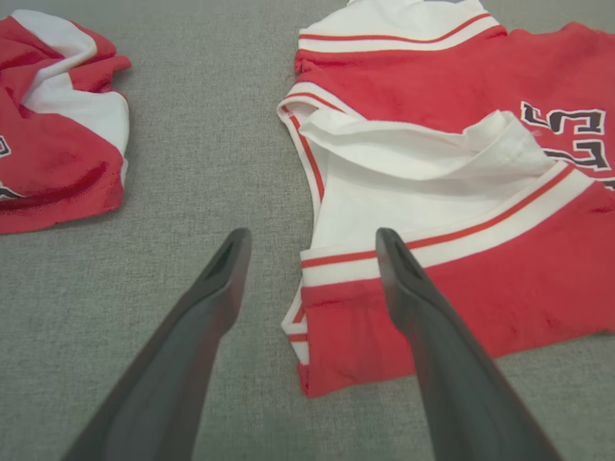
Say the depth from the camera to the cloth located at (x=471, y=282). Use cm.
15.0 cm
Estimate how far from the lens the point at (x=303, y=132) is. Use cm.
17.3 cm
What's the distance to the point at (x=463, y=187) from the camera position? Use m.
0.171 m
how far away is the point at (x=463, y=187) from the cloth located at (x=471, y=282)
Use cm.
5.3 cm
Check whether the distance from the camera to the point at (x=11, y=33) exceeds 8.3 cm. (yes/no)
yes
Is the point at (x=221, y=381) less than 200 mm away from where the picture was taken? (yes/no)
yes
